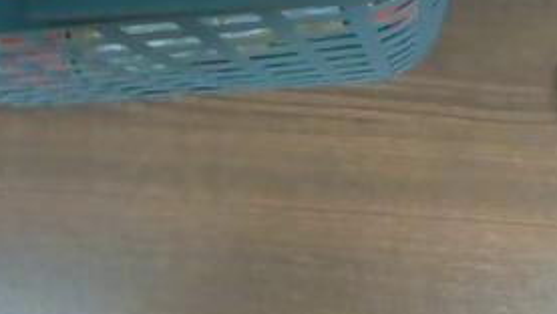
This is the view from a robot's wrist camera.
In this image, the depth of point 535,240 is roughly 43.5 cm.
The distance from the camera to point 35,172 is 54.6 cm.
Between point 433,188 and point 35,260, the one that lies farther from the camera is point 35,260.
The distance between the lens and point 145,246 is 51.2 cm.
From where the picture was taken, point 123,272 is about 51.4 cm away.
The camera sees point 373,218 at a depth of 46.8 cm.
